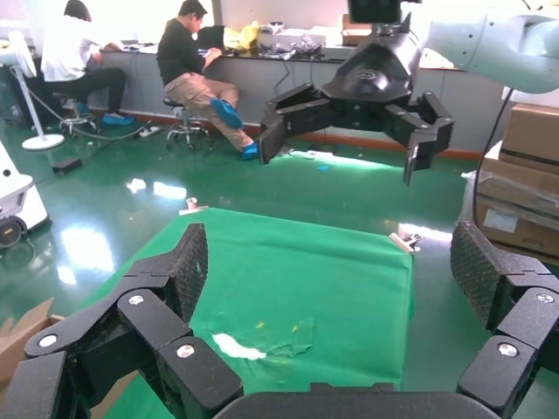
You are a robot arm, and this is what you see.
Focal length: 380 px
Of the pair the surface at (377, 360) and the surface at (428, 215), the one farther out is the surface at (428, 215).
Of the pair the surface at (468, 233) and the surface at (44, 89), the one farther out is the surface at (44, 89).
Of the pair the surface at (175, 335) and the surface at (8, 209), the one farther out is the surface at (8, 209).
